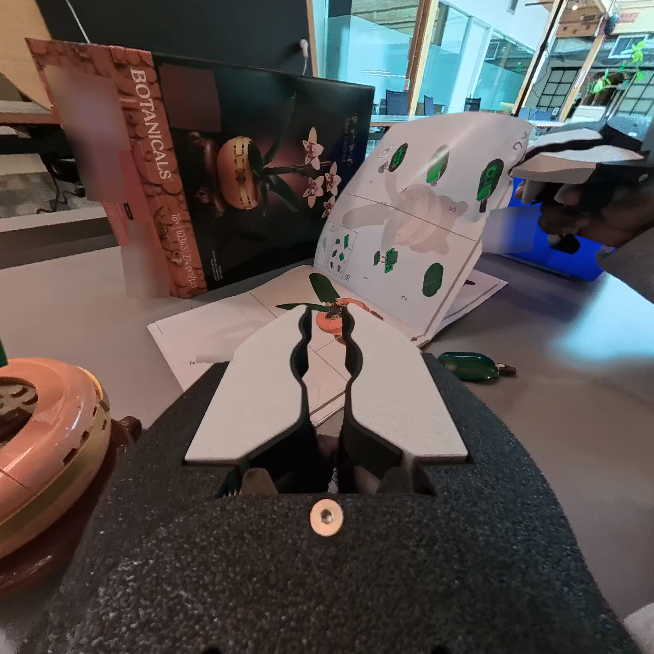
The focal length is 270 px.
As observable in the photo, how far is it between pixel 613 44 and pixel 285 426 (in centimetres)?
816.9

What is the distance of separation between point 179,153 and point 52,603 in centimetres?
27.9

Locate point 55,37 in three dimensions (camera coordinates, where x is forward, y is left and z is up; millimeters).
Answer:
(225, 223, 238)

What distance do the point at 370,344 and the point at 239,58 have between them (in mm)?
401

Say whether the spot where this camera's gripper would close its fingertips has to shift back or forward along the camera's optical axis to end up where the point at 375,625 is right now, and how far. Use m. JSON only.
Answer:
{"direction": "back", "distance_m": 0.106}

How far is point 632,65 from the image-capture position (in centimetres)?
456.3

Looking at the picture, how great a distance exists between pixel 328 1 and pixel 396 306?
6363mm

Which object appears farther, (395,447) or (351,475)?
(351,475)

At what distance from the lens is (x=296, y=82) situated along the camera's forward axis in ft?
0.834

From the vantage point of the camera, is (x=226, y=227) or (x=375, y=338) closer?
(x=375, y=338)

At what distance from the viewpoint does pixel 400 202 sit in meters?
0.278

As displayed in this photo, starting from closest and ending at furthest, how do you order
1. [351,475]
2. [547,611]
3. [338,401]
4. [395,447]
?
[547,611], [395,447], [351,475], [338,401]

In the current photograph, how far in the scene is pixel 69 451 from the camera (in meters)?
0.101

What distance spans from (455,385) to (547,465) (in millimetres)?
159

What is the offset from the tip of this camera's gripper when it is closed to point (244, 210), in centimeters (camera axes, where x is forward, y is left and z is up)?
(14.1, 8.6, 11.2)

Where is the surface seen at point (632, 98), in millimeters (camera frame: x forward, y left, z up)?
(4634, -5163, 3863)

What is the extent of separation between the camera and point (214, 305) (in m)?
0.285

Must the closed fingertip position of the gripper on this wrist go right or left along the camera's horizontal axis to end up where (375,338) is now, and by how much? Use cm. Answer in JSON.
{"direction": "right", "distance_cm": 1.8}

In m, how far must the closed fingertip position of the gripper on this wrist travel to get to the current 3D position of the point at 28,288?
0.343

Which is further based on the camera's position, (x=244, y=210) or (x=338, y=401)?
(x=244, y=210)

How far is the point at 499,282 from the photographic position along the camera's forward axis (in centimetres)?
36.7

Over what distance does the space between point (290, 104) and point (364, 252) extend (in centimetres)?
15.6

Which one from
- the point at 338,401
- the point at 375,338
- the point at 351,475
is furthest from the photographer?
the point at 338,401

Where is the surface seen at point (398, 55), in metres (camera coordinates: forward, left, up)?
(4.659, -1.212, 4.618)

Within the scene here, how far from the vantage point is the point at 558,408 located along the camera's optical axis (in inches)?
8.42

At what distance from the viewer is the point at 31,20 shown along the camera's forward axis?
215mm

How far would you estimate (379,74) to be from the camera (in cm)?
471.9
